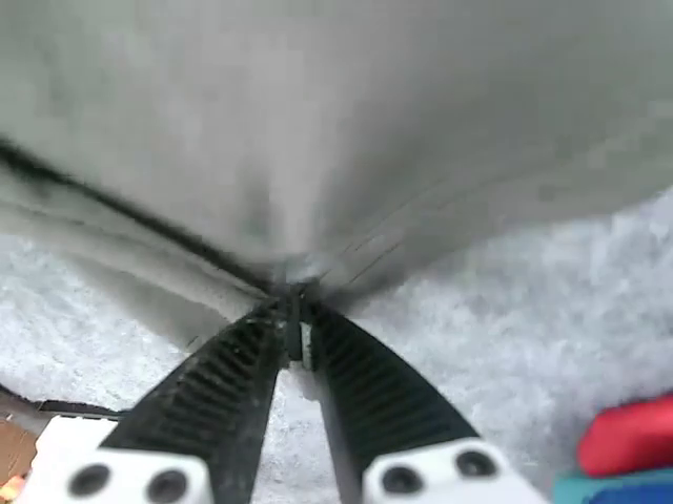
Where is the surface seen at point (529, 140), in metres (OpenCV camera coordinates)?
(0.045, -0.024, 0.108)

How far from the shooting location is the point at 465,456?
7.8 centimetres

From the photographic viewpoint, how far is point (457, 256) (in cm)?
13.2

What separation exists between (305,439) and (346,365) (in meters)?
0.133

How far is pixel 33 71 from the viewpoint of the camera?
118 millimetres

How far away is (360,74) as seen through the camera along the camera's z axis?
10.3cm

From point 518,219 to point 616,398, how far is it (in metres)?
0.087

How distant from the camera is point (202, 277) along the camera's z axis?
14.9 cm

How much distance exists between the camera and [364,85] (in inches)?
4.13

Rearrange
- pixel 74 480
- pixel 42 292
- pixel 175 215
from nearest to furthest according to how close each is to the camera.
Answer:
pixel 74 480, pixel 175 215, pixel 42 292

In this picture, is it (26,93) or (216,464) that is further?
(26,93)

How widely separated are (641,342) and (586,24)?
3.92 inches

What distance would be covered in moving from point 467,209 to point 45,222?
122 mm

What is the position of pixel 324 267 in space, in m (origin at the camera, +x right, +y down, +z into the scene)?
(-0.002, 0.006, 0.141)

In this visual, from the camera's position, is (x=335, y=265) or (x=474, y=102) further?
(x=335, y=265)

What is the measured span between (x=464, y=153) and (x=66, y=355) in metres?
0.191

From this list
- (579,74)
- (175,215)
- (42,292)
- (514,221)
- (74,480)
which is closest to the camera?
(74,480)

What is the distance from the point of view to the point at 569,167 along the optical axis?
109 millimetres

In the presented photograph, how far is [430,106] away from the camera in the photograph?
4.16 inches

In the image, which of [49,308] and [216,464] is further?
[49,308]

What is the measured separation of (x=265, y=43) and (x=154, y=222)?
0.220 feet

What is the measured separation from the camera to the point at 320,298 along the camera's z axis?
0.486ft

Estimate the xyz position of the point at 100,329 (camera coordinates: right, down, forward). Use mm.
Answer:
(-92, 33, 192)
